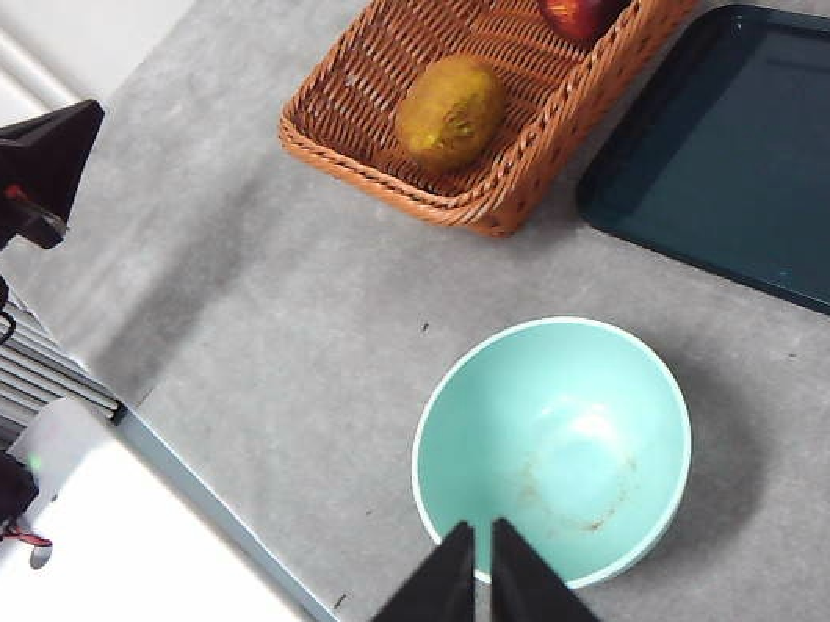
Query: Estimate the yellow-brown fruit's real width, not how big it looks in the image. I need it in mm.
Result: 56 mm wide.
